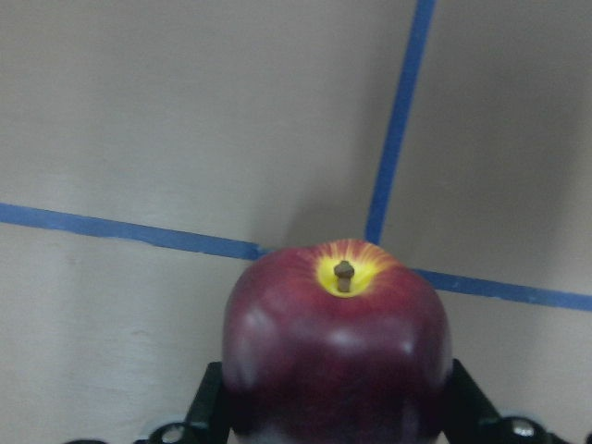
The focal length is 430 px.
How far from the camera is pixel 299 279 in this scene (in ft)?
0.477

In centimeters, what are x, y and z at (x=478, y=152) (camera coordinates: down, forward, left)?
(-4.0, 24.2, -10.1)

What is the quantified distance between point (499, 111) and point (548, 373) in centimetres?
16.4

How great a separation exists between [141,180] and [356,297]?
5.45 inches

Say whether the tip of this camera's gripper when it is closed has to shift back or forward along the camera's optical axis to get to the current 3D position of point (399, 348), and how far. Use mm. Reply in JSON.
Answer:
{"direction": "back", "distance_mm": 28}

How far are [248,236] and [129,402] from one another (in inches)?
4.48

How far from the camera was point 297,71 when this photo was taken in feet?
0.737

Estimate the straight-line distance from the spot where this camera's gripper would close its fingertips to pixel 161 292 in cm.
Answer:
11.4

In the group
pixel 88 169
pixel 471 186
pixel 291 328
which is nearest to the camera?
pixel 291 328

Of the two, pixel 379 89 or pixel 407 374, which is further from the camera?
pixel 379 89

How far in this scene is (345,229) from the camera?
0.239 meters

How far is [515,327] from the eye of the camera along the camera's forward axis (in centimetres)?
25.9

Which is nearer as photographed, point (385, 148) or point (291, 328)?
point (291, 328)

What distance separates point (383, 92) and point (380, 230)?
0.248 feet

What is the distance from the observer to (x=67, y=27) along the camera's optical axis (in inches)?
8.24

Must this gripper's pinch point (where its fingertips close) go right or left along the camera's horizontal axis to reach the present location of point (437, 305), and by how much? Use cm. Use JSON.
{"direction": "right", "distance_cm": 3.7}

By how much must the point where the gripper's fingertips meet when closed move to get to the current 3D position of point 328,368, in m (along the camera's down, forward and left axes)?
(-0.015, -0.034, 0.003)

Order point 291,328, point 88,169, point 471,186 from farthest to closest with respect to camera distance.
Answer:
1. point 471,186
2. point 88,169
3. point 291,328

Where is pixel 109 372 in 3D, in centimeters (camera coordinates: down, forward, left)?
(8.1, 23.3, 10.3)

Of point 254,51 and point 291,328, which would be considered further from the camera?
point 254,51

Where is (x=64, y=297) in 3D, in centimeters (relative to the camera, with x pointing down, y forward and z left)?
(3.9, 22.6, 12.3)

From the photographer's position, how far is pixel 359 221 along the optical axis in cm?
23.9

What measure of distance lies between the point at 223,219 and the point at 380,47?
124 mm

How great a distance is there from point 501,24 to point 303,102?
11.7 centimetres

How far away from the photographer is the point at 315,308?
134 millimetres

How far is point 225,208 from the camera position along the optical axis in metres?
0.230

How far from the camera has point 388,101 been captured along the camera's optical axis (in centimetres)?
23.2
